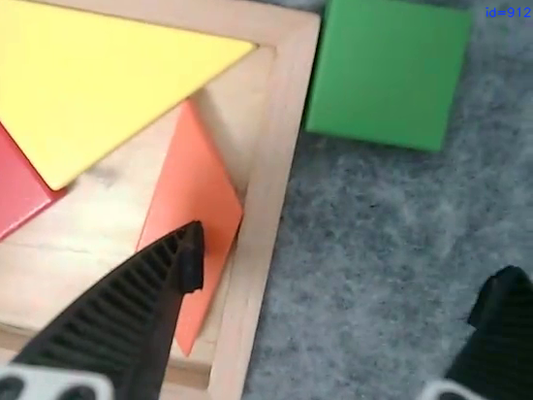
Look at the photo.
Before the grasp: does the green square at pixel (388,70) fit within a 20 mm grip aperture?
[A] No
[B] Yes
A
